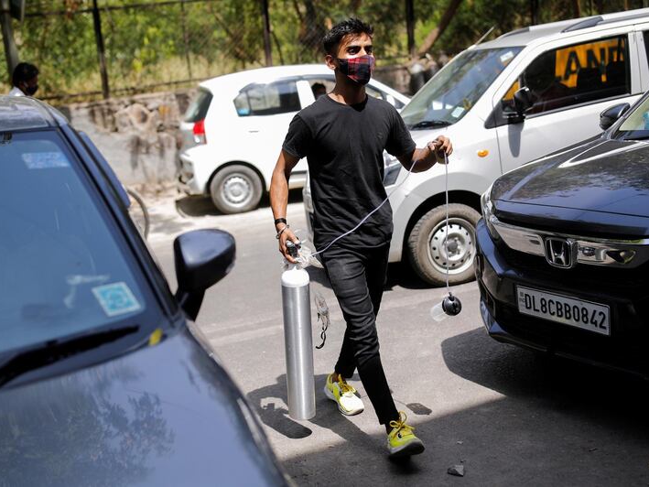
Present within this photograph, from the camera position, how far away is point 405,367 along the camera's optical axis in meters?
5.30

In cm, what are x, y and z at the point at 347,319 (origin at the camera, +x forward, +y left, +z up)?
(418, -11, -36)

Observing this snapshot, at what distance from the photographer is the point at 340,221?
13.8 ft

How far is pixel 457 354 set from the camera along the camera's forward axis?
214 inches

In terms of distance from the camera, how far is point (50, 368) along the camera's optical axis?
7.63 ft

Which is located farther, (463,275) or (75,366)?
(463,275)

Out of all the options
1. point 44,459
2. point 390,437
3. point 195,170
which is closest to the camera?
point 44,459

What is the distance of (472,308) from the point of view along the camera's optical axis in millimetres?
6269

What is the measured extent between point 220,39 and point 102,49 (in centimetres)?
186

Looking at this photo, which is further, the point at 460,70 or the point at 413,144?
the point at 460,70

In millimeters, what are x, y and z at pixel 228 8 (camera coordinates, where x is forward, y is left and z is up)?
(14075, 1530, 3737)

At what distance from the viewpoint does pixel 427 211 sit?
6.79m

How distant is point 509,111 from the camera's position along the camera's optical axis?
22.8 feet

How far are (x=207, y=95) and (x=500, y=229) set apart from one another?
710 cm

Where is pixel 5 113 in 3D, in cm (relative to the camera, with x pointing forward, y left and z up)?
(327, 118, 48)

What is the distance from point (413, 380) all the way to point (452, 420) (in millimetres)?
608

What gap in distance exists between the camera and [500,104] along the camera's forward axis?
22.9 feet

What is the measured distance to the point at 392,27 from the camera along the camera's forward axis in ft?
50.0

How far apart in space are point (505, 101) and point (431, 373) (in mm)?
2731

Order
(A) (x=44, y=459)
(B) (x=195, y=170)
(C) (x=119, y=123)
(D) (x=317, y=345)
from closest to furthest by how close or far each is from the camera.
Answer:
(A) (x=44, y=459), (D) (x=317, y=345), (B) (x=195, y=170), (C) (x=119, y=123)

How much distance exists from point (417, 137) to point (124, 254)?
4598mm

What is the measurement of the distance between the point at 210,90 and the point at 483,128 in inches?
196

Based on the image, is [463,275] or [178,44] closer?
[463,275]
